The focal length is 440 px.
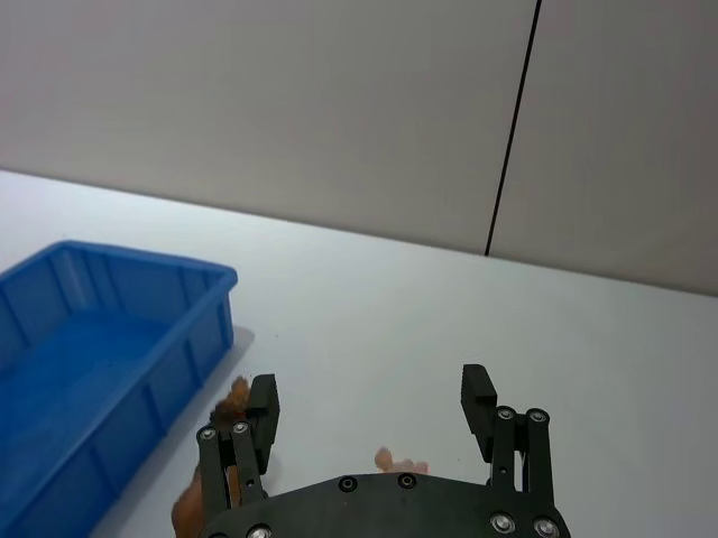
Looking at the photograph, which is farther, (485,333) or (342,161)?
(342,161)

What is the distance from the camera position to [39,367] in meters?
0.355

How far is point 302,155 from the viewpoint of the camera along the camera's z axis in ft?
1.823

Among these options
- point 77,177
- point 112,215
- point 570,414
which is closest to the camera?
point 570,414

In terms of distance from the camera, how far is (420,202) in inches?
21.31

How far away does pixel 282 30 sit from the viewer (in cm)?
48.5

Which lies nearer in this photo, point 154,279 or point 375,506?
point 375,506

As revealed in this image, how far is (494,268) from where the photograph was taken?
520 mm

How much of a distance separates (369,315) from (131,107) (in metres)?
0.441

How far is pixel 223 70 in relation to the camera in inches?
20.79

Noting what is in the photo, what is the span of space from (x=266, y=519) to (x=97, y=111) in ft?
2.209

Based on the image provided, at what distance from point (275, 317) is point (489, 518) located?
0.344 metres

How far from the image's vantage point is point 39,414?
0.318 metres

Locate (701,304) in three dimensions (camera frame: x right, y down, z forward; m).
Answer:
(0.370, 0.037, 0.469)

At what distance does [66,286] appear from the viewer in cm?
39.8

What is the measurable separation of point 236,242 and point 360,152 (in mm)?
188

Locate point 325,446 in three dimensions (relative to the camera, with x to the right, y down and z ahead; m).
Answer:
(-0.022, 0.125, 0.310)
